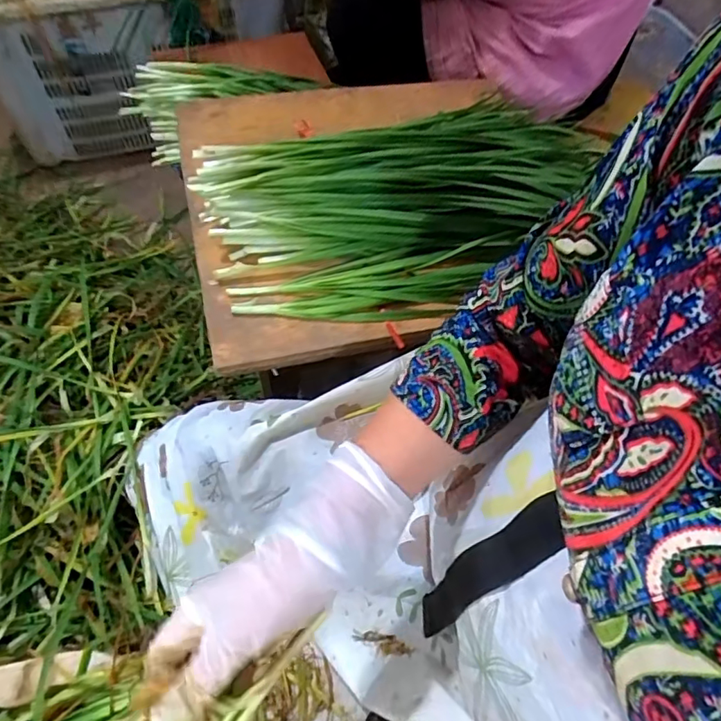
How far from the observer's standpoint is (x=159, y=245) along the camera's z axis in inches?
42.77

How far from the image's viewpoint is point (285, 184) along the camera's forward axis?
516 mm

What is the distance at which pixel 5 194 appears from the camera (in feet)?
3.724

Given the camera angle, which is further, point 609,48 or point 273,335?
point 609,48

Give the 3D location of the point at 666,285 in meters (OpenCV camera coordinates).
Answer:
(0.113, -0.028, 0.198)

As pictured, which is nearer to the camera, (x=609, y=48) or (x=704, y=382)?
(x=704, y=382)

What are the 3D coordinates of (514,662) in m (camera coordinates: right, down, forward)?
(0.090, 0.177, 0.314)

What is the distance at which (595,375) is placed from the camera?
222 millimetres

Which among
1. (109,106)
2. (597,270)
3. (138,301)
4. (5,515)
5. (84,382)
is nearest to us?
(597,270)

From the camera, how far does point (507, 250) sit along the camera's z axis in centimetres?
56.2

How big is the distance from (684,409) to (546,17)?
0.809 metres

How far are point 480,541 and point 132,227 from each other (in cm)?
103.9

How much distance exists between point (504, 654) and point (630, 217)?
25.6cm

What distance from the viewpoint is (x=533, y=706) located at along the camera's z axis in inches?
11.98

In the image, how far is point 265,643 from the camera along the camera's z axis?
0.286m

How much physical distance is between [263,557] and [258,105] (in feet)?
1.790

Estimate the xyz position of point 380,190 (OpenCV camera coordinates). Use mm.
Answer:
(20, -169, 532)

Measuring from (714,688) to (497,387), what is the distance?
0.189 m

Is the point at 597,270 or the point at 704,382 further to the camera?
the point at 597,270

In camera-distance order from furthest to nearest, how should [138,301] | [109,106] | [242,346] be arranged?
1. [109,106]
2. [138,301]
3. [242,346]

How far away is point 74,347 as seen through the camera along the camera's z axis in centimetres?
79.5

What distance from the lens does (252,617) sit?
283 millimetres

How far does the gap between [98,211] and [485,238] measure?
0.902 metres
